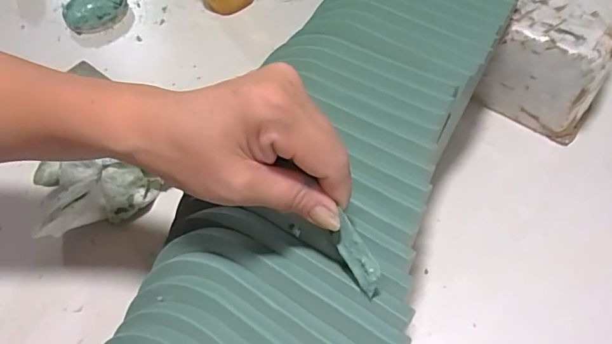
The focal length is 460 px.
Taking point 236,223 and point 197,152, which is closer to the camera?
point 197,152

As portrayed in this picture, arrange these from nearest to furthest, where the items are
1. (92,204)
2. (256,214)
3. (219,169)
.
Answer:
(219,169), (256,214), (92,204)

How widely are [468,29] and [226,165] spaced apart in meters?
0.24

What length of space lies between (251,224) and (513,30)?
0.934ft

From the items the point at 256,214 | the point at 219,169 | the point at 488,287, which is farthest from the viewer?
the point at 488,287

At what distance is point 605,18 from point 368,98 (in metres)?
0.23

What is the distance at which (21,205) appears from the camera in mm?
460

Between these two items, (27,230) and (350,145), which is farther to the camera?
(27,230)

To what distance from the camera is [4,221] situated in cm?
45.1

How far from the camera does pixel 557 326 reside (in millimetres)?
348

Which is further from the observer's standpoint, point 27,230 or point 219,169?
point 27,230

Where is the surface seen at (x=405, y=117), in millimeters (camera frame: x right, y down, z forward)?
(68, -38, 318)

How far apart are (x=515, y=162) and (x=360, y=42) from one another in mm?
193

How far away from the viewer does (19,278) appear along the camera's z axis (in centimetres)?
41.5

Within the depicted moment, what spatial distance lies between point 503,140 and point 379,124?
195 millimetres

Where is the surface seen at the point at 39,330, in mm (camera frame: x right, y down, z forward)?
(-223, 133, 387)

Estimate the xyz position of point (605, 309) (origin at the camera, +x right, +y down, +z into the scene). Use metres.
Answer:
(0.227, 0.104, 0.351)

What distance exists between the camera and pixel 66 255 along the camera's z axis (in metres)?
0.42

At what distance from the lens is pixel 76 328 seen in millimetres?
382

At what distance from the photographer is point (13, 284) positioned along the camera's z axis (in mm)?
412

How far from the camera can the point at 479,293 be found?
367mm

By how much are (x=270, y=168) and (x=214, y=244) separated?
0.285ft

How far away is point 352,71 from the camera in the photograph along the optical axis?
13.80 inches
